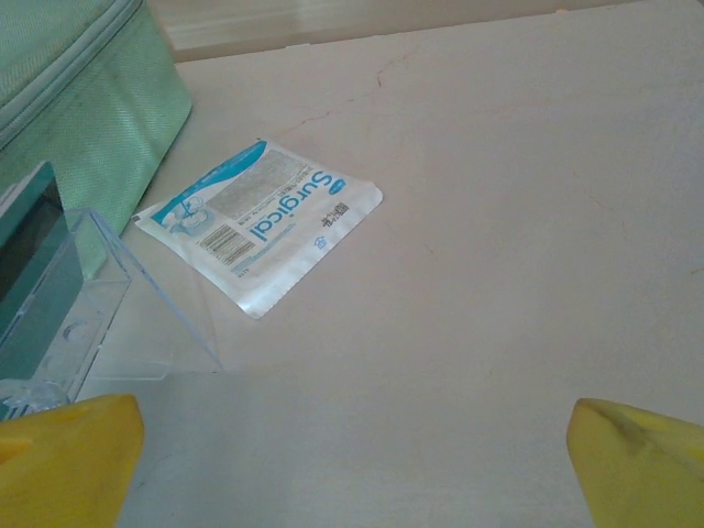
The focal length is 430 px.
Guess how far point (x=103, y=180) is from the lens.
1. 116 millimeters 2. 57 millimeters 3. 476 millimeters 4. 235 millimeters
Answer:
4
How far is the surgical packet at (x=265, y=220) from where the picture was taken?
1. 241 millimeters 2. 432 millimeters
Answer:
1
Point (x=263, y=158) nearer to the lens than point (x=67, y=109)?
1. No 2. Yes
Answer:
1
